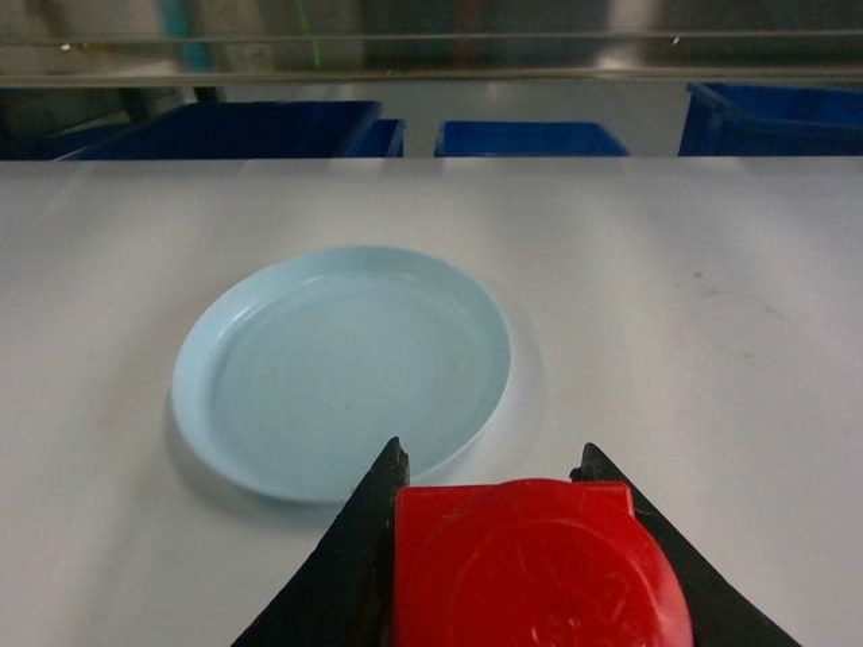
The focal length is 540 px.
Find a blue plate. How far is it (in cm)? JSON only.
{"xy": [340, 351], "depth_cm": 32.0}
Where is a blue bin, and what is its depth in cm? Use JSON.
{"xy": [732, 120], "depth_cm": 73.6}
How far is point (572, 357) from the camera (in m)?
0.32
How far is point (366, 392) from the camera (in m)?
0.30
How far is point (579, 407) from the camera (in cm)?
29.4
